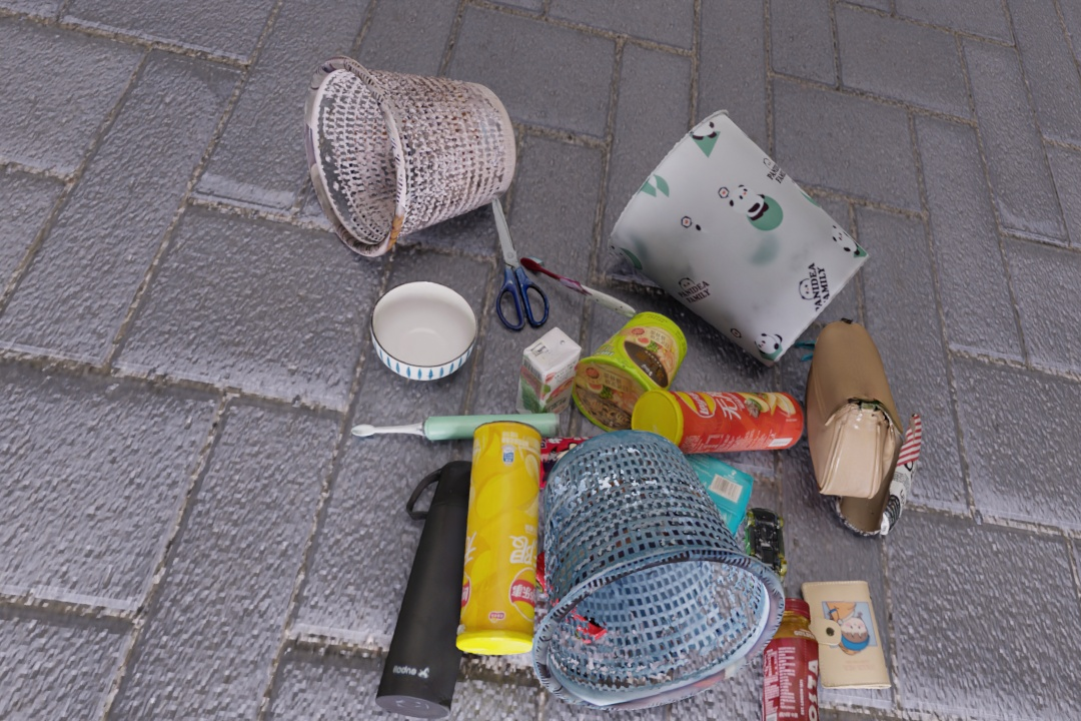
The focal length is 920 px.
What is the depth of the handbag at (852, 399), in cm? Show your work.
Edges: (845, 320), (856, 498)
True size parallel to the image plane: about 20.5 cm
Apparent size = sqrt((856 - 845)^2 + (498 - 320)^2) = 178 px
Distance = focal length * true size / apparent size = 920 * 20.5 / 178 = 106.0 cm
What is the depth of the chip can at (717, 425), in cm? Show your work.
Edges: (631, 420), (804, 424)
True size parallel to the image plane: about 19.3 cm
Apparent size = sqrt((804 - 631)^2 + (424 - 420)^2) = 173 px
Distance = focal length * true size / apparent size = 920 * 19.3 / 173 = 102.6 cm
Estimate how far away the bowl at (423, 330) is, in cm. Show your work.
Edges: (370, 330), (477, 330)
True size parallel to the image plane: about 12.1 cm
Apparent size = 477 - 370 = 107 px
Distance = focal length * true size / apparent size = 920 * 12.1 / 107 = 104.0 cm
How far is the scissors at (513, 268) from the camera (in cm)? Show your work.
Edges: (499, 199), (504, 326)
True size parallel to the image plane: about 15.6 cm
Apparent size = sqrt((504 - 499)^2 + (326 - 199)^2) = 127 px
Distance = focal length * true size / apparent size = 920 * 15.6 / 127 = 113.0 cm
